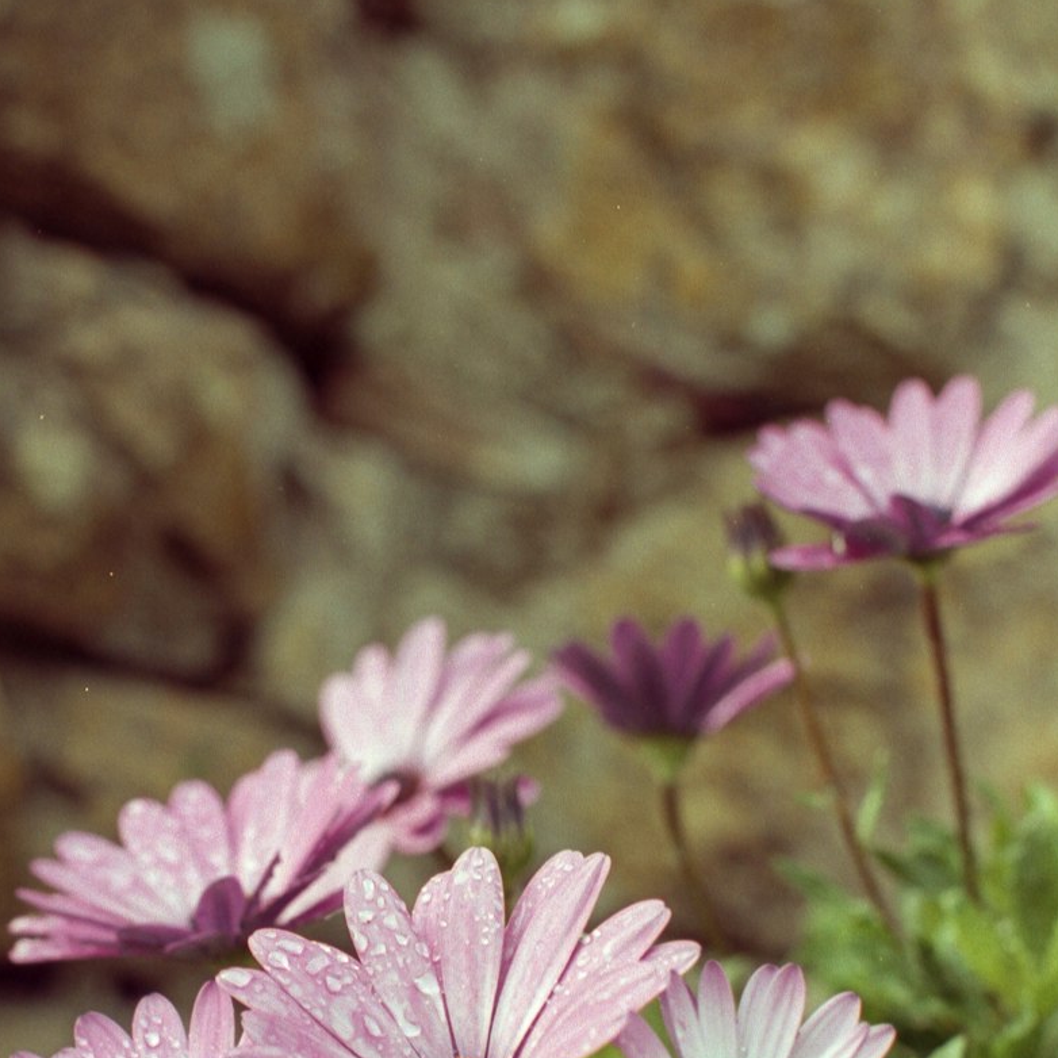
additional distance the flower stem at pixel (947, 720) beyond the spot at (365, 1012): 145 millimetres
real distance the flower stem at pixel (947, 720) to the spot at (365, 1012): 179 millimetres
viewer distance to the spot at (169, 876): 429 millimetres
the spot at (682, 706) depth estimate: 525 millimetres
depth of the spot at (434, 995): 342 millimetres
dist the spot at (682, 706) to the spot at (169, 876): 133 millimetres
